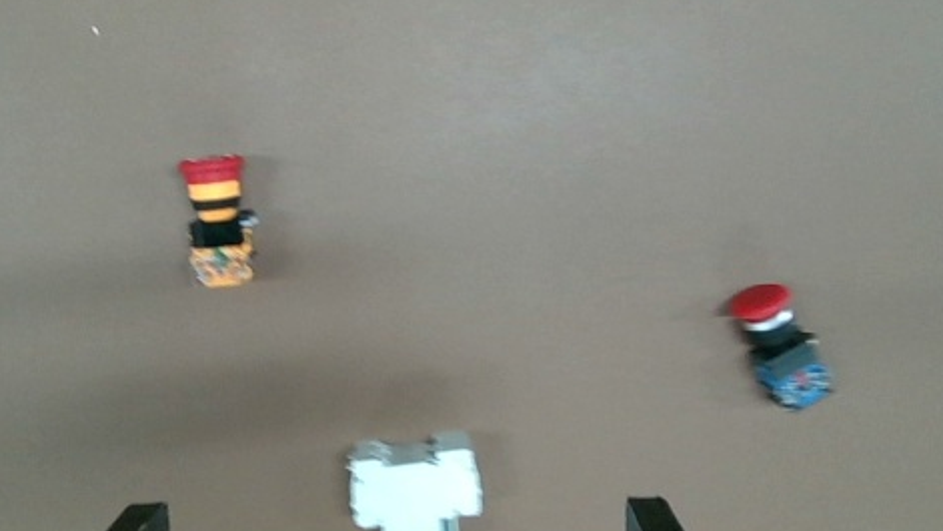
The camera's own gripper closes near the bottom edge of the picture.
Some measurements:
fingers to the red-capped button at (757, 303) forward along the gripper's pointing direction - 32.7 centimeters
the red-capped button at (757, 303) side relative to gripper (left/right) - right
